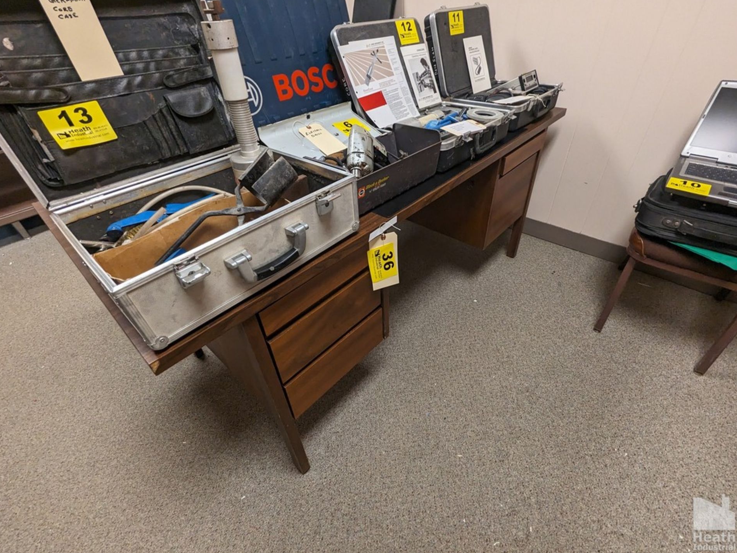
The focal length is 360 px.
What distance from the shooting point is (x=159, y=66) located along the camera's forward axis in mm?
769

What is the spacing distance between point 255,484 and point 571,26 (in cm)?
203

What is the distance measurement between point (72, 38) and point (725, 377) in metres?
2.11

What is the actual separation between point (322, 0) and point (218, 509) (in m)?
1.53

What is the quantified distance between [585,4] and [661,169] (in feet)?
2.40

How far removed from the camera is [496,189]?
1.32 meters

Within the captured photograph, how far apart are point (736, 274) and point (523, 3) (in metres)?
1.28

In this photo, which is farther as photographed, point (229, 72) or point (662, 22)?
point (662, 22)

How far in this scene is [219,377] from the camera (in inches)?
54.0

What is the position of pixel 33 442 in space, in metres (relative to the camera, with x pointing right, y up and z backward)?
(-1.12, -0.56, -1.19)

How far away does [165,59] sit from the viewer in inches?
30.4

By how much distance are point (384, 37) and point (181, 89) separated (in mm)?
718

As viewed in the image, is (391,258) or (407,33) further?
(407,33)

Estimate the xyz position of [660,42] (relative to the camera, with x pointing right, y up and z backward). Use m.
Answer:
(1.07, 0.86, -1.30)

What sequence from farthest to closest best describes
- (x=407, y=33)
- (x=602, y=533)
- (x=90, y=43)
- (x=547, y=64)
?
(x=547, y=64), (x=407, y=33), (x=602, y=533), (x=90, y=43)

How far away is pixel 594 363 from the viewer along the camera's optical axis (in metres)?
1.36

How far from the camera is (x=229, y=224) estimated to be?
2.37 feet

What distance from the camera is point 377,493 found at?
3.40 feet

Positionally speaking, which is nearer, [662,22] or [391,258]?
[391,258]

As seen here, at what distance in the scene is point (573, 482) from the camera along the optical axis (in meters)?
1.04

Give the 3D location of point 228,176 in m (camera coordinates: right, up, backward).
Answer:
(-0.36, 0.26, -0.92)

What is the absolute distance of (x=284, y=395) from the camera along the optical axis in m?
0.84

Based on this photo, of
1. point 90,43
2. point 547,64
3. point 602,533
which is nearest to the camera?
point 90,43
